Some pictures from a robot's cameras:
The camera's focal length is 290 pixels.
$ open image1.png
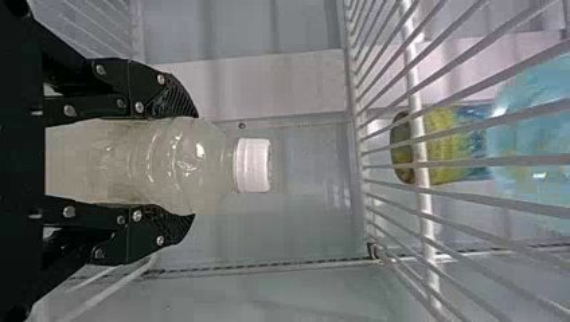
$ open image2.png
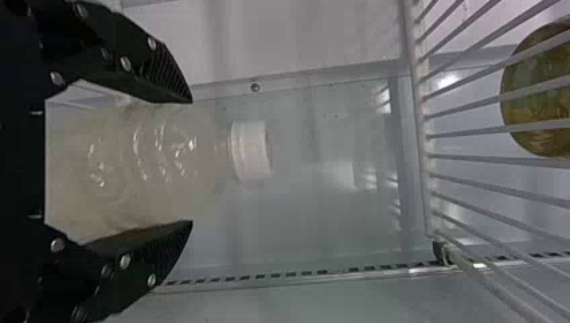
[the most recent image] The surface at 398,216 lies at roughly 297 millimeters from the camera.
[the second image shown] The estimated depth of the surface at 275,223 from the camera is 308 millimeters.
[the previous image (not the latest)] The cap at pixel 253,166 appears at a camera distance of 152 millimeters.
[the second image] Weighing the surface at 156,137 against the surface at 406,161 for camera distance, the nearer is the surface at 156,137.
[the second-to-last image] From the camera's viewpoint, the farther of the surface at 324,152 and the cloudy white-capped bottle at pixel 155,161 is the surface at 324,152.
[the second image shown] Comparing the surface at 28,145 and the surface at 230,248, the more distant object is the surface at 230,248.
